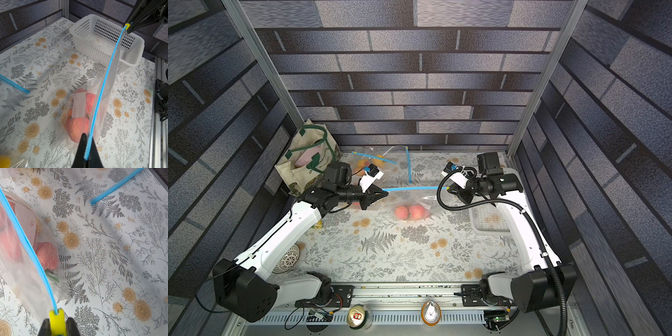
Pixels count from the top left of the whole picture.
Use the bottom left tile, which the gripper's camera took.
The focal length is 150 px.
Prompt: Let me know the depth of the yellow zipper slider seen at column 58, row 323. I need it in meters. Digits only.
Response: 0.091

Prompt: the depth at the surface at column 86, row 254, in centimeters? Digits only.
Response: 38.3

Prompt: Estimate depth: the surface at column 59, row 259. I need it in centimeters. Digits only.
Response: 36.2

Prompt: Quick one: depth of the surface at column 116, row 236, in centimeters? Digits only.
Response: 41.8

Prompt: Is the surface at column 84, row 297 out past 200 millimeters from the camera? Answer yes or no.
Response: Yes.

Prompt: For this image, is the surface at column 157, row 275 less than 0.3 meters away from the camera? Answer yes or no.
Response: No.

